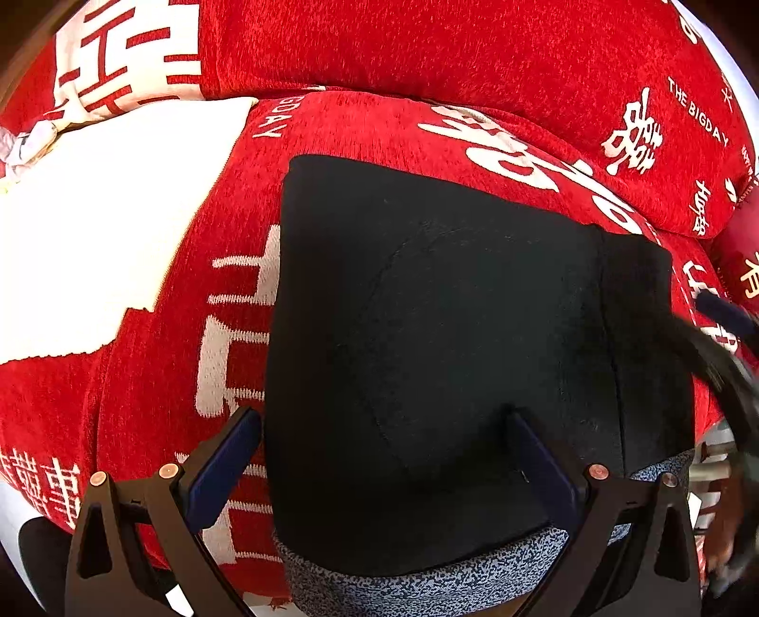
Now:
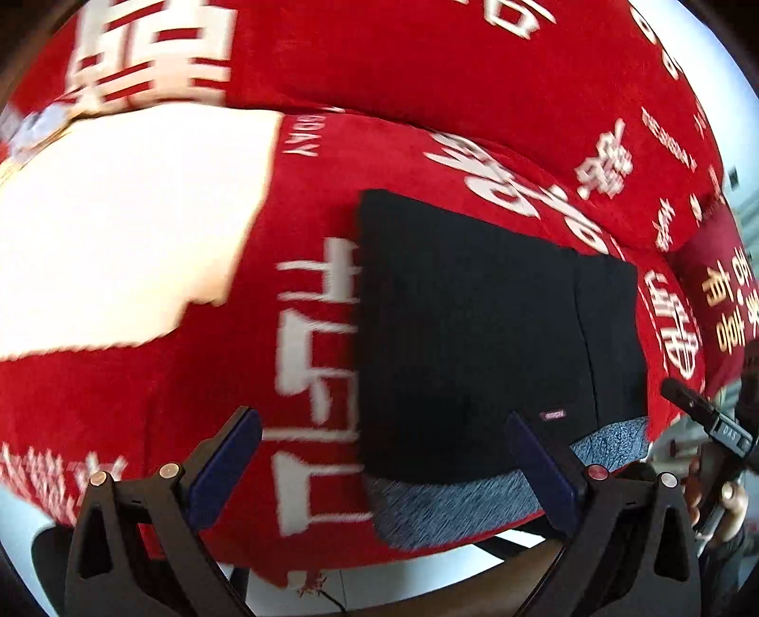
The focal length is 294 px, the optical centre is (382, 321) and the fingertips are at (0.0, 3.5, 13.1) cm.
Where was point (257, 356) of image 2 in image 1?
[181, 368]
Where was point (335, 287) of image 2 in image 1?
[265, 284]
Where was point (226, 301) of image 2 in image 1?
[157, 307]
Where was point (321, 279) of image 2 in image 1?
[255, 276]
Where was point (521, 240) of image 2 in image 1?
[523, 210]
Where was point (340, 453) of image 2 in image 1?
[260, 491]
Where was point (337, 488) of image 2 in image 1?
[259, 529]
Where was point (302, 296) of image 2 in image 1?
[231, 297]
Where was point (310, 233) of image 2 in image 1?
[252, 223]
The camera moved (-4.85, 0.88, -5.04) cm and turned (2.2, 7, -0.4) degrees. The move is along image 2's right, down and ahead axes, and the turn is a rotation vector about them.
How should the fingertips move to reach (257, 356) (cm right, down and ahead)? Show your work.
Same point in image 1: (181, 368)
Lens distortion: too large to triangulate
Estimated depth ≈ 16.3 cm
Right of the camera ≈ -7.4 cm
Down from the camera ≈ 2.1 cm
Offset = (right, down, depth) - fingertips = (-7.4, 2.1, 16.3) - (0.0, 3.5, 13.1) = (-7.4, -1.4, 3.2) cm
Between the fingers? no
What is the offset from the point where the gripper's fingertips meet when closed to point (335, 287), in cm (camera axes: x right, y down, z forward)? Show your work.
Same point in image 1: (265, 284)
Lens distortion: small
Corrected for the turn = (265, 284) rotated by (-2.2, -7, 0.4) degrees = (222, 293)
Parallax in x = 222 - 335 = -113 px
Pixels from centre = 222 - 382 = -160 px
Depth = (focal length · move right - pixels from centre · move ahead) / parallax = (294 · (-4.85) - (-160) · (-5.04)) / (-113) = (-1425.9 - 806.4) / (-113) = -2232.3 / (-113) = 19.8 cm
Right of the camera = (x - centre x) · depth / focal length = (335 - 382) · 19.8 / 294 = -3.2 cm
Down from the camera = (y - centre y) · depth / focal length = (287 - 321) · 19.8 / 294 = -2.3 cm
Offset = (right, down, depth) - fingertips = (-3.2, -2.3, 19.8) - (0.0, 3.5, 13.1) = (-3.2, -5.8, 6.7) cm
Between the fingers? no
